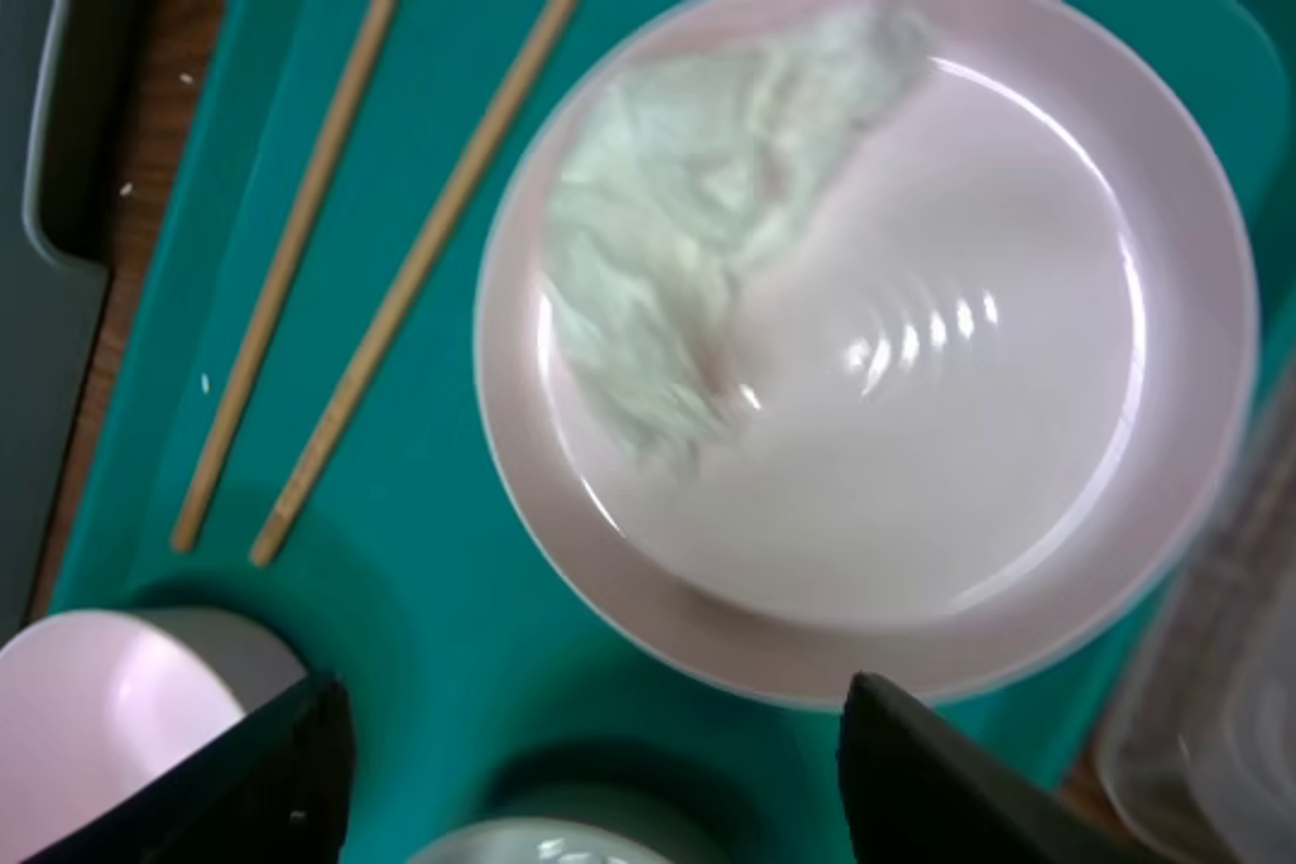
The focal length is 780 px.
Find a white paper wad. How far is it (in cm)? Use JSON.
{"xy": [685, 241], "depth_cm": 21.5}
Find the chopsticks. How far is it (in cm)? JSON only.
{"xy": [409, 291], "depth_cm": 24.2}
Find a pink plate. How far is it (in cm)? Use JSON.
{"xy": [985, 457], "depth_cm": 19.9}
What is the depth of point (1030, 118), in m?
0.18
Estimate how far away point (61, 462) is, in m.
0.29
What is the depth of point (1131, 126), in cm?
17.3
